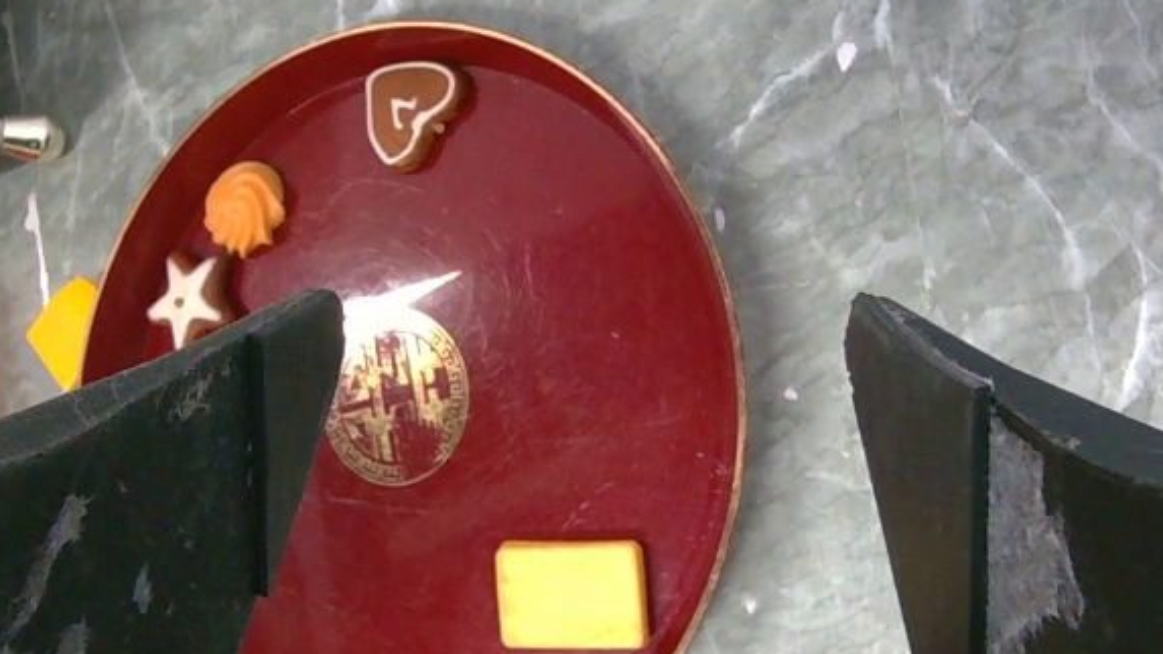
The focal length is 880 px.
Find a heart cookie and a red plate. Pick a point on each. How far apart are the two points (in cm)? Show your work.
Heart cookie: pixel (417, 90), depth: about 36.7 cm
Red plate: pixel (577, 378), depth: about 33.2 cm
Difference in the image plane: about 13.2 cm
Depth difference = 36.7 - 33.2 = 3.5 cm
Straight-line distance = sqrt(difference in the image plane^2 + depth difference^2) = sqrt(13.2^2 + 3.5^2) = 13.7 cm
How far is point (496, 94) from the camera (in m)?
0.365
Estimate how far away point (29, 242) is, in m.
0.452
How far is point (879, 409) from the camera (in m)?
0.129
